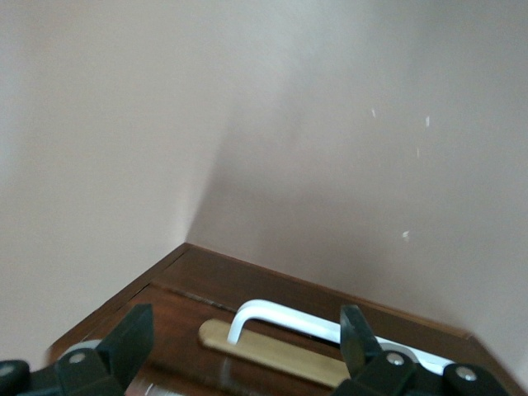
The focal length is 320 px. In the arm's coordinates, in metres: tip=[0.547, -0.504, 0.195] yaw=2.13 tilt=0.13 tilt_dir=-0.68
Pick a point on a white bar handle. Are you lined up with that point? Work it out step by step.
White bar handle: at (285, 317)
Where the gripper would land: (280, 232)
Offset right in the image ≈ 0.016 m
Offset up in the image ≈ -0.021 m
Image right, in the arm's axes = (cos(yaw), sin(yaw)) = (cos(2.13), sin(2.13)) = (-0.531, 0.848)
Image up, in the arm's axes = (-sin(yaw), cos(yaw)) = (-0.848, -0.531)
Move = offset right × image right + offset up × image up = 0.016 × (-0.531, 0.848) + (-0.021) × (-0.848, -0.531) = (0.009, 0.025) m
Goal = tip + move = (0.547, -0.504) + (0.009, 0.025) = (0.556, -0.479) m
Length of the move = √(0.009² + 0.025²) = 0.027 m
Lined up (within 0.02 m)? 0.027 ≥ 0.02, so no
